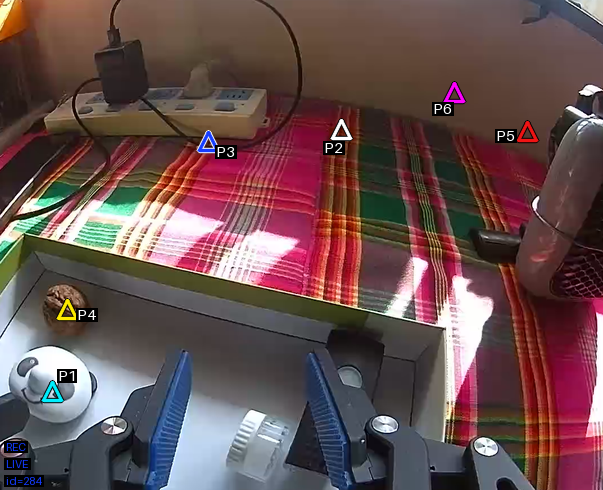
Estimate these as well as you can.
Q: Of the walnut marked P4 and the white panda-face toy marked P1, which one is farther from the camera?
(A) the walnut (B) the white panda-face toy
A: A
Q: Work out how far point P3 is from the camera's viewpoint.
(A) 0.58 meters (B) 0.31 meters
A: B
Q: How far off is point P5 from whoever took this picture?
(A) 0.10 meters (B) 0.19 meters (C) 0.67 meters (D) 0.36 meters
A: D
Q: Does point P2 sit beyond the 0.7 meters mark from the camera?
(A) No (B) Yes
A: A
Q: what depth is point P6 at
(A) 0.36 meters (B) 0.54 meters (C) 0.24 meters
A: A
